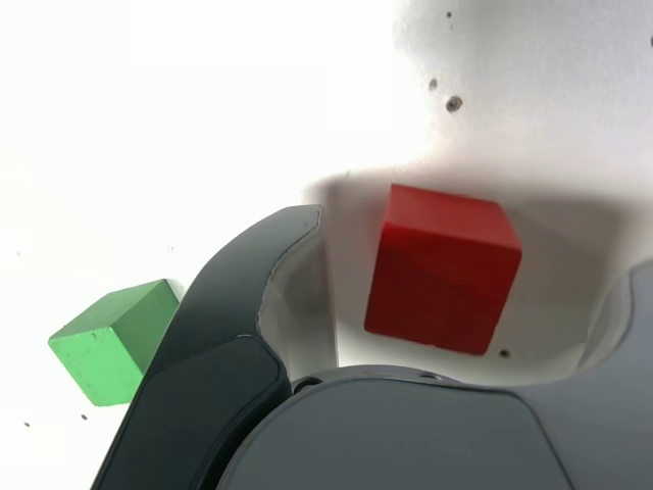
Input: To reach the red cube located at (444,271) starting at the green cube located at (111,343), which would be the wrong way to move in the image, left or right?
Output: left
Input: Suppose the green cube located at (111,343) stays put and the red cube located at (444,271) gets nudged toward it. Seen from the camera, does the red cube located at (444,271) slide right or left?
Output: left
